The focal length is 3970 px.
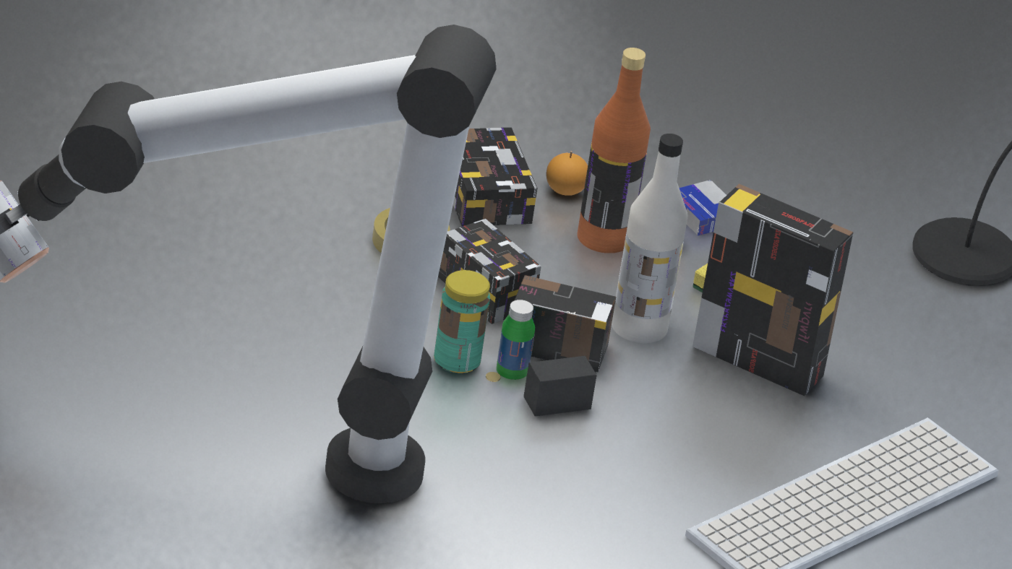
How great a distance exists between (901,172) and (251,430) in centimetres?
116.6

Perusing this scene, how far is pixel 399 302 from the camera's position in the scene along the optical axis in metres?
4.789

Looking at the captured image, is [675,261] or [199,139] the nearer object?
[199,139]

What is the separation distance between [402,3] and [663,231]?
2.909 feet

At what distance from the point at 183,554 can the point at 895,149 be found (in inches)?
56.36

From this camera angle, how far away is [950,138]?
5792 mm

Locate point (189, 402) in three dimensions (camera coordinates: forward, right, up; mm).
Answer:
(5065, -404, -151)

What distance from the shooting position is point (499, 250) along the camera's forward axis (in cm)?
529.6

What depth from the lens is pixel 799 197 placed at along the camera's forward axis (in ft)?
18.431

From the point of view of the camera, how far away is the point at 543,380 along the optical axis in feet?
16.723

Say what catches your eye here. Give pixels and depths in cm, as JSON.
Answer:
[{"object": "keyboard", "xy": [844, 501], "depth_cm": 503.2}]

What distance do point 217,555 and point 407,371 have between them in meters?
0.322

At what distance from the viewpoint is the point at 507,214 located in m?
5.463

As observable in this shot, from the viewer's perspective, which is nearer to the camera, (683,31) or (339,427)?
(339,427)

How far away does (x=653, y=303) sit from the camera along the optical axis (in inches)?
206.70

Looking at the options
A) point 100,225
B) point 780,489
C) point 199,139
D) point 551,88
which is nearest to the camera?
point 199,139

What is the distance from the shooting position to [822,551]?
4950 mm

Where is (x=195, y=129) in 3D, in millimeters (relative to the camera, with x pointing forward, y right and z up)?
(4655, -364, 182)
